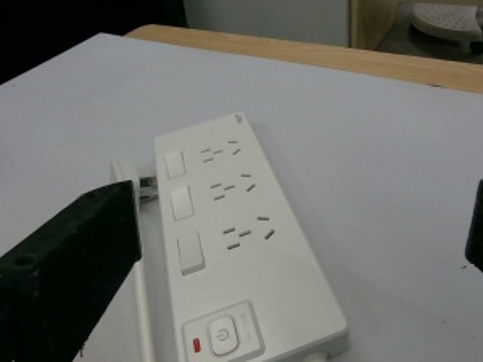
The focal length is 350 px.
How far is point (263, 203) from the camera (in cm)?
23.6
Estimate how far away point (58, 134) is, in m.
0.387
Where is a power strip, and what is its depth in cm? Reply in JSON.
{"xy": [256, 311], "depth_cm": 18.2}
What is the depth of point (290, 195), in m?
0.273
